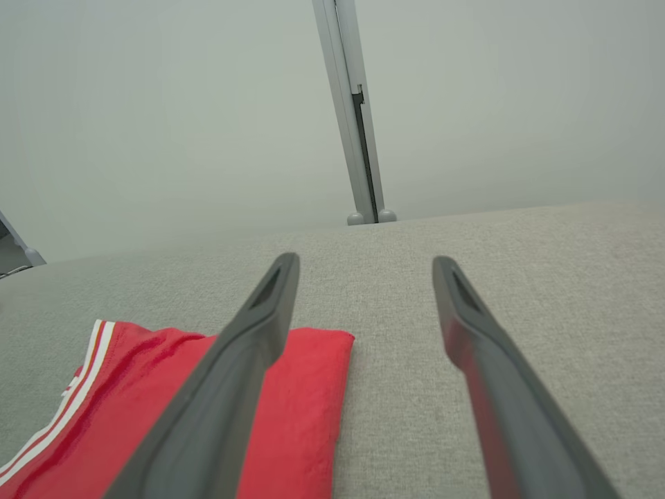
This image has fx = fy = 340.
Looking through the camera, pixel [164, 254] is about 51.5 centimeters away.
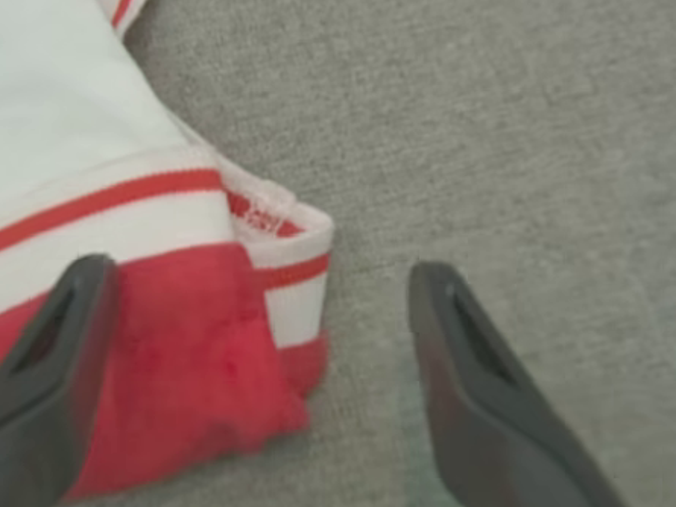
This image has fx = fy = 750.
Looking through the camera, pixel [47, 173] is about 12.0 centimeters away.
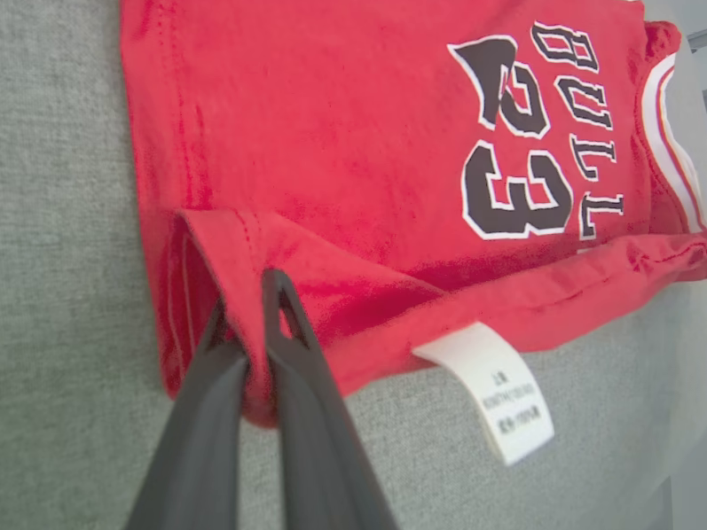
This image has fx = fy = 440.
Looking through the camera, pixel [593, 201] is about 27.0 centimeters away.
